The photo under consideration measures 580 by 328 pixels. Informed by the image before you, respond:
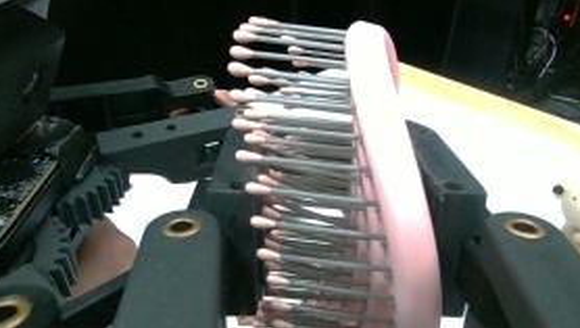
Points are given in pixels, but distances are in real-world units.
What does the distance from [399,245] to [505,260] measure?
0.051ft

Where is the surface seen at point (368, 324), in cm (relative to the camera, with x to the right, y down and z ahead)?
(1.4, 2.8, 8.1)

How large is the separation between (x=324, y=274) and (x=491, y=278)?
0.030 metres

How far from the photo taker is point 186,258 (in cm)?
6.5

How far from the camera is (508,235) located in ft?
0.227

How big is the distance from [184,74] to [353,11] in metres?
0.652

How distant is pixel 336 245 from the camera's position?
8.5 cm

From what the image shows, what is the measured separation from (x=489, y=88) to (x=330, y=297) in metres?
1.682

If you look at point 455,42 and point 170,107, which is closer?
point 170,107

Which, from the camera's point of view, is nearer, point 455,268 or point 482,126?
point 455,268

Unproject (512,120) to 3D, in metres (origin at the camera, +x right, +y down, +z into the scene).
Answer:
(0.256, -0.051, 0.517)

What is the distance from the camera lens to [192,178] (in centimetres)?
14.3

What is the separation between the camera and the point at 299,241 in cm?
8.5

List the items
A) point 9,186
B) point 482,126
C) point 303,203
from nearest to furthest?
point 303,203 → point 9,186 → point 482,126

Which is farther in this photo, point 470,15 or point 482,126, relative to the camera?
point 470,15

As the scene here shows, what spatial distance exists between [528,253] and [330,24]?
153.9cm

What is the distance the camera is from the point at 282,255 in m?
0.083

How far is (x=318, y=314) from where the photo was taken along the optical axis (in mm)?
83

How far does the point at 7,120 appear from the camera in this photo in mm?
105

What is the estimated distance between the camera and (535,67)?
67.13 inches

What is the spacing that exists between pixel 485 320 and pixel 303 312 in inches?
1.22

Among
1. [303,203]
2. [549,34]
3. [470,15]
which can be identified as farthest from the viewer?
[549,34]

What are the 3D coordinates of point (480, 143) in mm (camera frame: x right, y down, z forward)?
(190, -21, 450)
